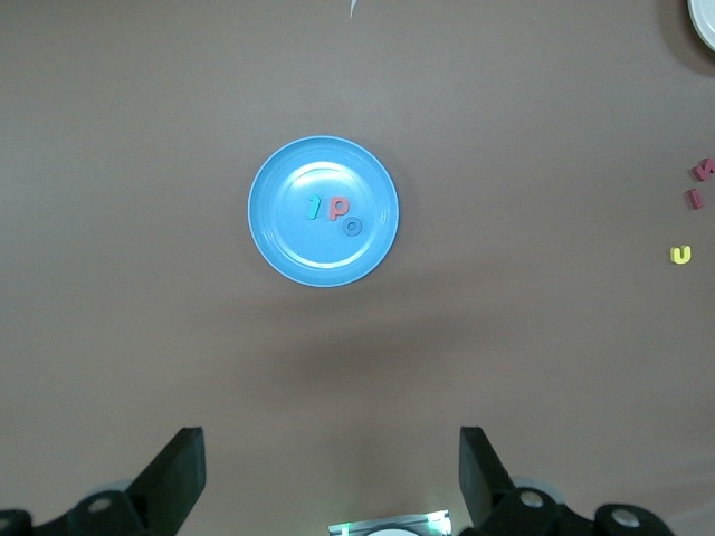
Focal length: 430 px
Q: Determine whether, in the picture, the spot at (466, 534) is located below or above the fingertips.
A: Below
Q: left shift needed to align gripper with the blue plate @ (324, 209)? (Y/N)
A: Y
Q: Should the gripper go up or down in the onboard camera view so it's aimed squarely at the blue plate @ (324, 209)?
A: Up
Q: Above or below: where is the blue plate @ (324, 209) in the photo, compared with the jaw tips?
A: Above
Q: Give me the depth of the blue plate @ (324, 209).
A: Around 0.584 m
